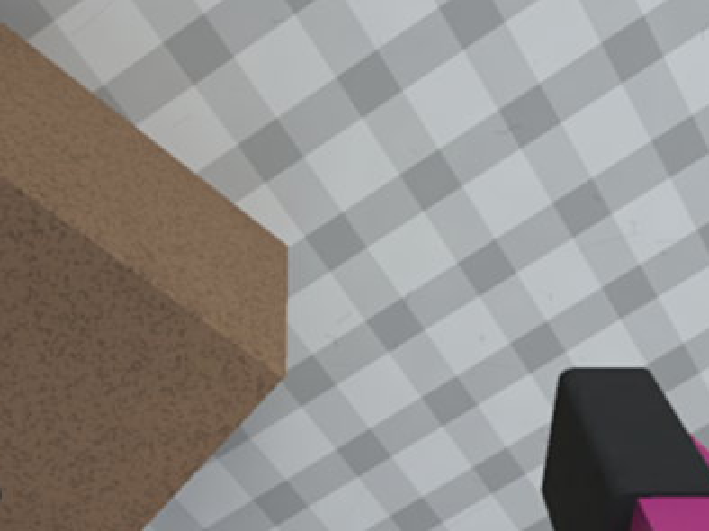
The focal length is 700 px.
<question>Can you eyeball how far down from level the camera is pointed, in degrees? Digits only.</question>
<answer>68</answer>
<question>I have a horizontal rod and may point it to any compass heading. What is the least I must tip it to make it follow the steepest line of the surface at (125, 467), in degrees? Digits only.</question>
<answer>0</answer>
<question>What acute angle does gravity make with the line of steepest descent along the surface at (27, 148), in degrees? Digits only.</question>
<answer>0</answer>
